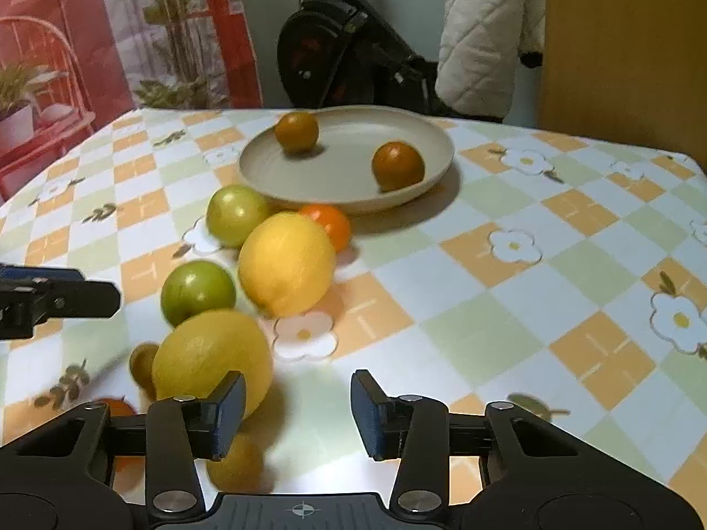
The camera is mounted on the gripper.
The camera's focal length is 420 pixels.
Width across the small yellow fruit at (x=287, y=258), please. Tell me briefly.
Around 5.5 cm, I'd say.
Is the wide cream-coloured round plate at (x=334, y=173) or is the orange at (x=340, y=223) the farther one from the camera? Tell me briefly.
The wide cream-coloured round plate is further.
How far off is the small yellow fruit at (x=287, y=258) from whoever took this picture? Tell me briefly.
It's about 22.7 cm away.
Work out how far the black exercise bike at (x=340, y=54) is from the camera's viewpoint. Tell me briefly.
Roughly 113.0 cm from the viewpoint.
